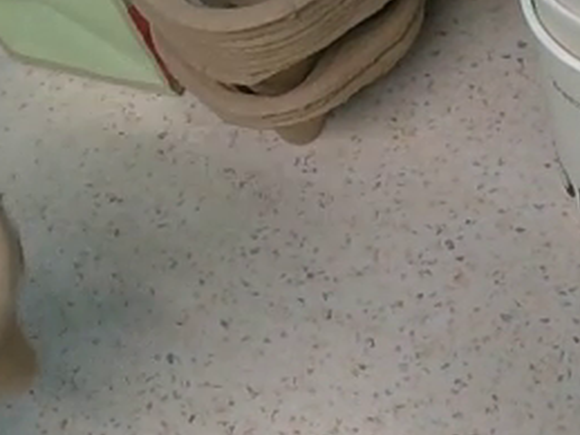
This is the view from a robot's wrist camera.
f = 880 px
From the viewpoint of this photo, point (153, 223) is 0.404m away.
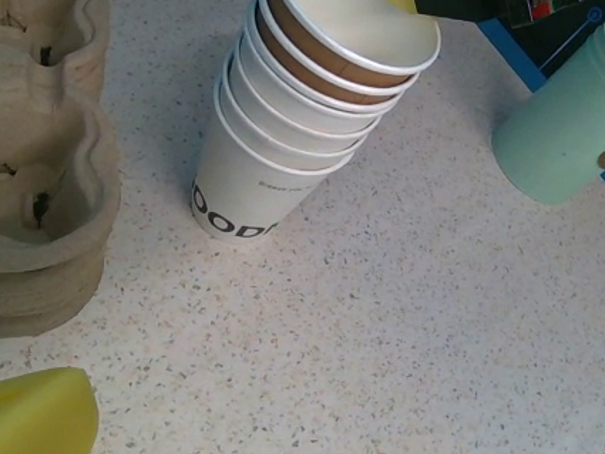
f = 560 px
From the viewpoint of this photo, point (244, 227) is 0.363m away.
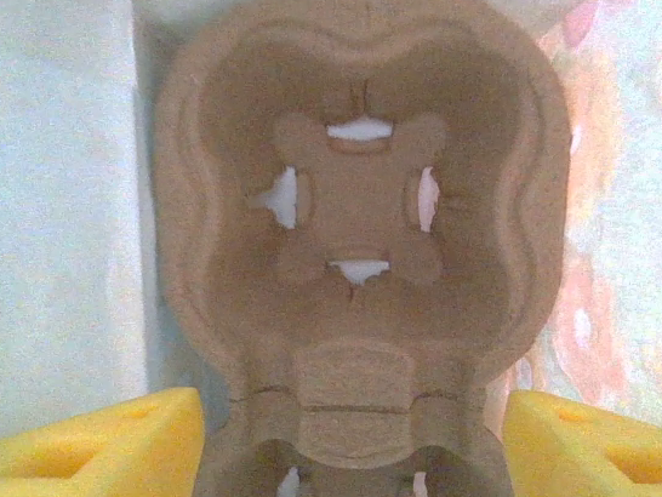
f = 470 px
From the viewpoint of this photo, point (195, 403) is 0.092m away.
